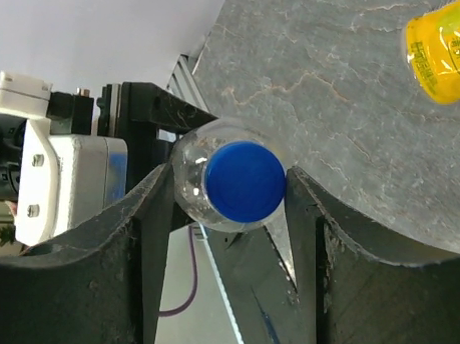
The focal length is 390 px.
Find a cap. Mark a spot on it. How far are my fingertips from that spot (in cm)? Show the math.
Where the fingertips would meet: at (228, 173), depth ≈ 14.9 cm
Cap: at (246, 180), depth ≈ 14.2 cm
Ahead = object depth − fingertip depth = 14.2 − 14.9 = -0.7 cm
Right of the fingertips ≈ 0.7 cm
Down from the fingertips ≈ 0.2 cm
Total distance = √(ahead² + right² + down²) = √((-0.7)² + 0.7² + 0.2²) = 1.0 cm
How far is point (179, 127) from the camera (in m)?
0.23
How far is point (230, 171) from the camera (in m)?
0.14
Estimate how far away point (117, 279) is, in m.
0.07
